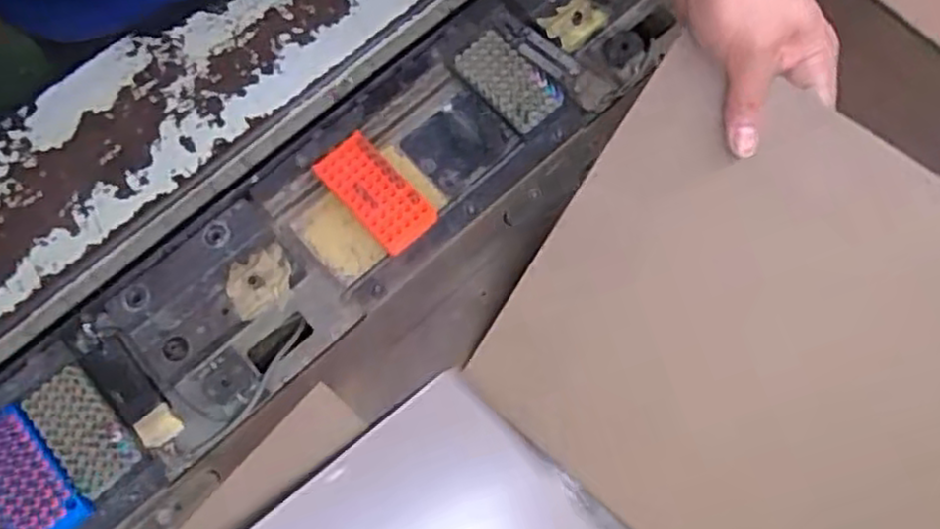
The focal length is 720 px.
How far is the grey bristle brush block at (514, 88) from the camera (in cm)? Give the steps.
Edges: (470, 44), (546, 118)
Actual span ≈ 10.0 cm
Span in the image = √((546 − 470)² + (118 − 44)²) = 106 px
Distance from the camera = focal length × actual span ÷ span in the image = 720 × 10.0 ÷ 106 = 67.9 cm
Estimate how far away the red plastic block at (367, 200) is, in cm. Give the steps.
Edges: (334, 148), (418, 238)
Actual span ≈ 11.0 cm
Span in the image = √((418 − 334)² + (238 − 148)²) = 123 px
Distance from the camera = focal length × actual span ÷ span in the image = 720 × 11.0 ÷ 123 = 64.4 cm
